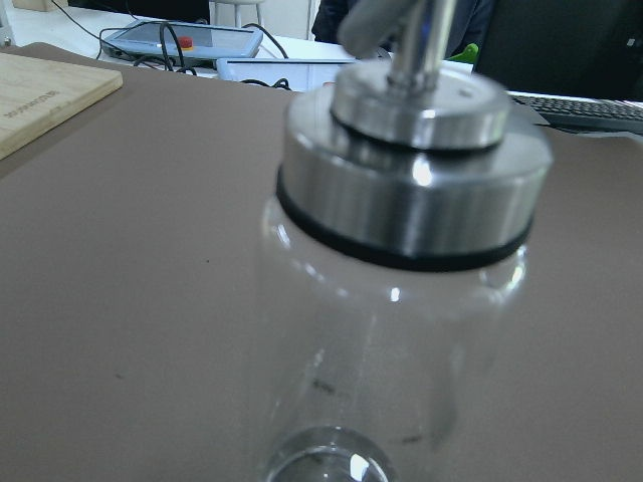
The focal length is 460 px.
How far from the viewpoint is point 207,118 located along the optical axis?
1.583ft

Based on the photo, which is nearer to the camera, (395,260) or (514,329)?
(395,260)

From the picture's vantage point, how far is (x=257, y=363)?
0.793 feet

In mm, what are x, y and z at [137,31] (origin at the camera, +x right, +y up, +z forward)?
(-397, 445, 991)

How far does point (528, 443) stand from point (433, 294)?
83mm

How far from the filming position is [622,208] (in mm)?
419

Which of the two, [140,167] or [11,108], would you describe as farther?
[11,108]

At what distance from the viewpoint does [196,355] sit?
241mm

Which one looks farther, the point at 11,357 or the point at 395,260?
the point at 11,357

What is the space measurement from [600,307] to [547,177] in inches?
5.95

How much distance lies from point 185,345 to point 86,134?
279 millimetres

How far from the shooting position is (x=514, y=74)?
56.7 centimetres

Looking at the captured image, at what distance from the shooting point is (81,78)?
1.612 ft

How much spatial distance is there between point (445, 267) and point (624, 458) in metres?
0.21

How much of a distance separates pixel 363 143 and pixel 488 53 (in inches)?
21.76

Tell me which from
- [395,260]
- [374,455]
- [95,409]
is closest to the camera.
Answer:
[395,260]

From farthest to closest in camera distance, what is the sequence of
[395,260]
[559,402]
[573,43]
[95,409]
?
[573,43] → [559,402] → [95,409] → [395,260]

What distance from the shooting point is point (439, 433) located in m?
0.22

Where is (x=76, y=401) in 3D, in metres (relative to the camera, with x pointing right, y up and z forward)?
(-0.113, -0.074, 0.213)

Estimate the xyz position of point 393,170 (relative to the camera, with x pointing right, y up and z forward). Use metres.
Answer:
(0.011, 0.011, 0.072)

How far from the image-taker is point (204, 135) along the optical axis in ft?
1.48

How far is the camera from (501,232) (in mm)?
82

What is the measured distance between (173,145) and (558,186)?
363mm
